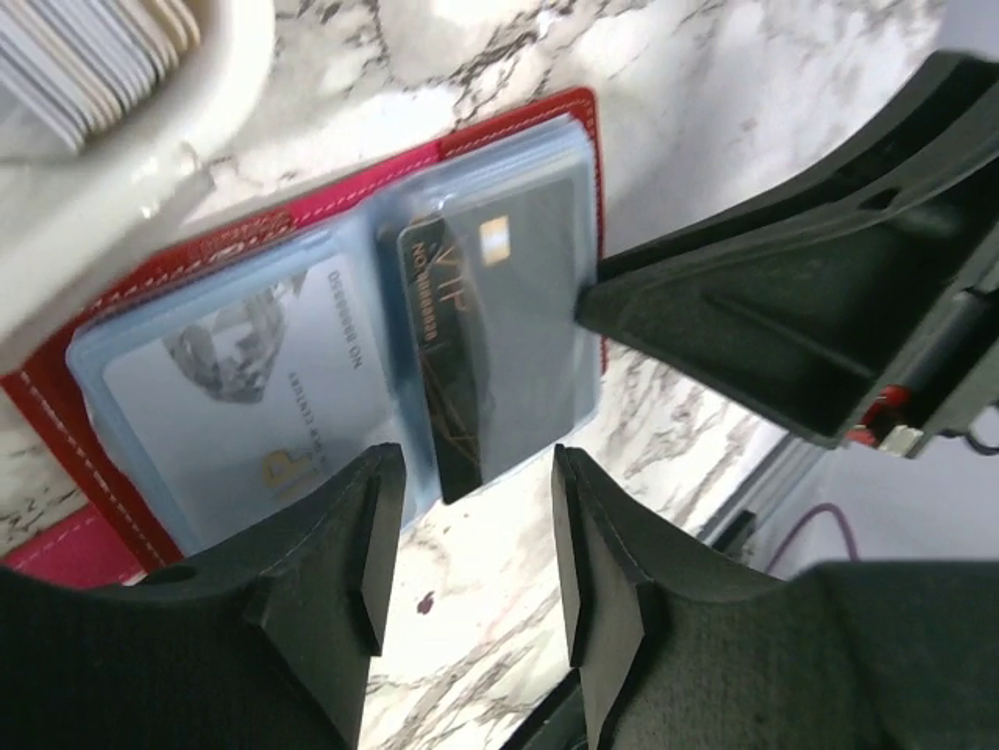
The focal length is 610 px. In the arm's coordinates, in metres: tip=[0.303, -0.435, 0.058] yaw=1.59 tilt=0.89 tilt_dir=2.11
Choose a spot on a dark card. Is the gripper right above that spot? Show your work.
Dark card: pixel (465, 357)
Where the gripper would land: (428, 433)
Gap right in the image ~ 0.011 m
Gap up in the image ~ 0.019 m
Image right, in the arm's axes = (cos(yaw), sin(yaw)) = (cos(1.59), sin(1.59)) = (-0.019, 1.000)
Image up, in the arm's axes = (-sin(yaw), cos(yaw)) = (-1.000, -0.019)
Move = gap right * image right + gap up * image up = 0.011 * (-0.019, 1.000) + 0.019 * (-1.000, -0.019) = (-0.019, 0.011) m
New position = tip + move = (0.303, -0.435) + (-0.019, 0.011) = (0.284, -0.424) m
Distance to move = sqrt((-0.019)**2 + 0.011**2) = 0.022 m
Lined up (within 0.02 m)? 0.022 >= 0.02, so no
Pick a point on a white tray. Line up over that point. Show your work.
White tray: pixel (172, 94)
Where the gripper would land: (428, 433)
Gap right in the image ~ -0.060 m
Gap up in the image ~ 0.083 m
Image right, in the arm's axes = (cos(yaw), sin(yaw)) = (cos(1.59), sin(1.59)) = (-0.019, 1.000)
Image up, in the arm's axes = (-sin(yaw), cos(yaw)) = (-1.000, -0.019)
Move = gap right * image right + gap up * image up = -0.060 * (-0.019, 1.000) + 0.083 * (-1.000, -0.019) = (-0.082, -0.062) m
New position = tip + move = (0.303, -0.435) + (-0.082, -0.062) = (0.221, -0.497) m
Distance to move = sqrt((-0.082)**2 + (-0.062)**2) = 0.103 m
Lined up before moving (within 0.02 m)? 0.103 >= 0.02, so no
